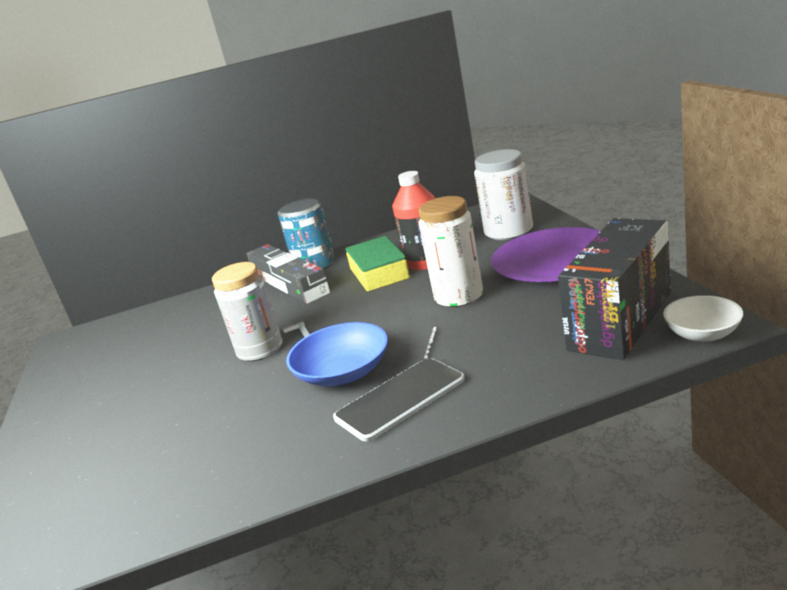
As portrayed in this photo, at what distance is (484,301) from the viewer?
98.7cm

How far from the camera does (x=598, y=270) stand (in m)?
0.781

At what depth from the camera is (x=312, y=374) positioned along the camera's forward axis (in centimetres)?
89.5

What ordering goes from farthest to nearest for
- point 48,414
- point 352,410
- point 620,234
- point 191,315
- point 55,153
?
point 55,153 > point 191,315 > point 48,414 > point 620,234 > point 352,410

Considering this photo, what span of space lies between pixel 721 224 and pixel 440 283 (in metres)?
0.725

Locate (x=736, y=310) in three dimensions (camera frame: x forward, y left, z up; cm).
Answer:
(79.6, -38.3, -1.7)

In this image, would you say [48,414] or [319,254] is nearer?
[48,414]

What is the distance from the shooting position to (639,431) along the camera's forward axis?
1870 mm

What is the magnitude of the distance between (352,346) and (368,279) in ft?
0.589

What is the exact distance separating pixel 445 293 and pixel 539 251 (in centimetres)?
19.6

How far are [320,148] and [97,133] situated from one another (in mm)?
436

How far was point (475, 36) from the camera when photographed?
479.2 centimetres

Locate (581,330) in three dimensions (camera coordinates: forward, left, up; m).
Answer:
(0.808, -0.213, -0.040)

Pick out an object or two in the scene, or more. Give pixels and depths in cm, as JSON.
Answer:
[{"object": "bowl", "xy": [702, 317], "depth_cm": 82.8}, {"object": "bottle", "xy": [411, 219], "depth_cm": 109.1}]

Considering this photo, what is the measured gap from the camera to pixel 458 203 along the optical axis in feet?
3.096

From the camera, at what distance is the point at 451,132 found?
5.132ft

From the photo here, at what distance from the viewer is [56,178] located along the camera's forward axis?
1.375m

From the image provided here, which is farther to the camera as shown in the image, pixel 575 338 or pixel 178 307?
pixel 178 307
